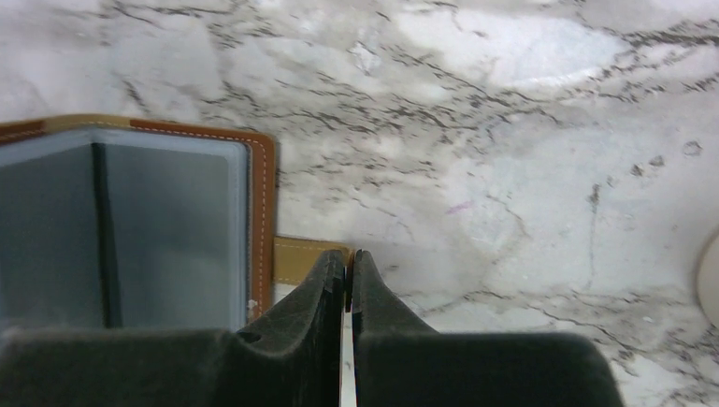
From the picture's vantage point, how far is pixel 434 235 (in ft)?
0.53

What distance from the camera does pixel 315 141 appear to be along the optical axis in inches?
6.11

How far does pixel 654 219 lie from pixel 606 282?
0.097 feet

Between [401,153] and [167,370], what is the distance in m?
0.13

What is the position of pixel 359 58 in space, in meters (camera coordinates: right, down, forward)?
(0.000, -0.052, 0.145)

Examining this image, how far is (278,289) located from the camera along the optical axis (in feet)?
0.57

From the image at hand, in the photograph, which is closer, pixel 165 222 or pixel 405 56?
pixel 405 56

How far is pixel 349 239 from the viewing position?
0.17 metres

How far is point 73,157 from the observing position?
0.494 ft

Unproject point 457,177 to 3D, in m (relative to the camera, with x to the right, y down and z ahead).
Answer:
(0.037, -0.010, 0.153)

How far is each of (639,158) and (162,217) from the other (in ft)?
0.60

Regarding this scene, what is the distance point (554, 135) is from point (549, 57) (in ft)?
0.09

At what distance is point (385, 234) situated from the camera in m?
0.16

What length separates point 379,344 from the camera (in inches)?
1.31

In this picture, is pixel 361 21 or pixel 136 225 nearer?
pixel 361 21

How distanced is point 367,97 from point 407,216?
0.157ft

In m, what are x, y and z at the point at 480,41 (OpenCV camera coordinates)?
(0.042, -0.056, 0.139)

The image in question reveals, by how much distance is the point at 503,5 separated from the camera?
13.6cm

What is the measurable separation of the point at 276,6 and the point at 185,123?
5.6cm

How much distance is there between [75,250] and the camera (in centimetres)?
15.5

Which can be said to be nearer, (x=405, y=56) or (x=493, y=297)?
(x=405, y=56)
